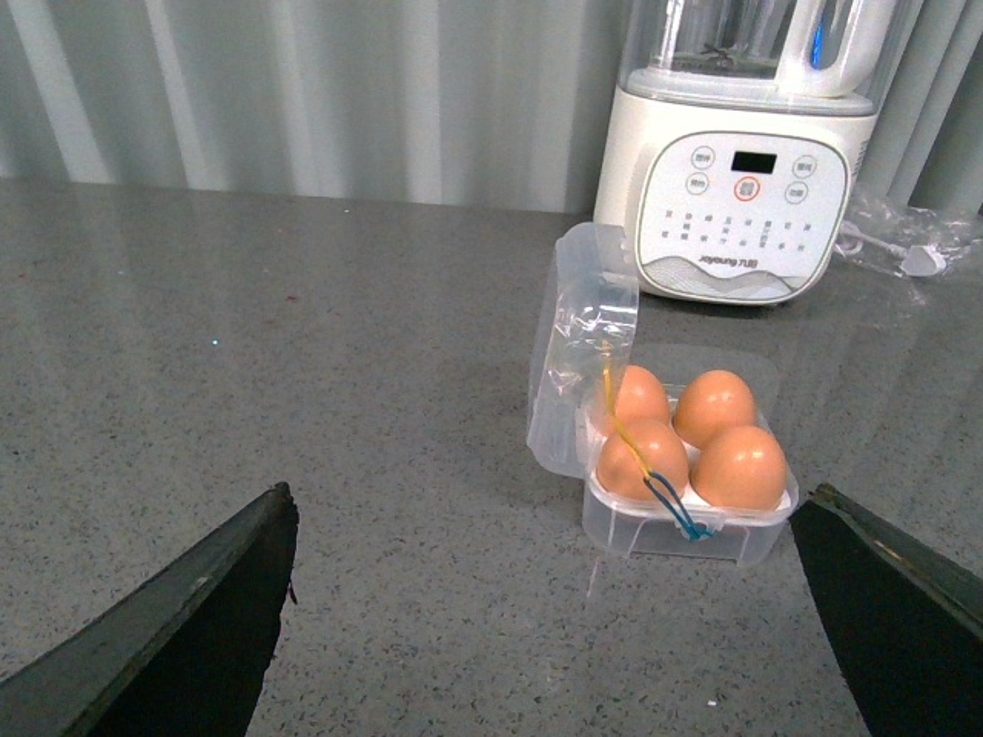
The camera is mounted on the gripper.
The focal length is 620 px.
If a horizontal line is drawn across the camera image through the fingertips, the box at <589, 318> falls above it.
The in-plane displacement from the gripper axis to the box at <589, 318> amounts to 3.0 centimetres right and 3.0 centimetres down.
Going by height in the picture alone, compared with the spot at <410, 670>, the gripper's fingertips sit higher.
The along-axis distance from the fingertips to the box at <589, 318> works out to 14.1 centimetres.
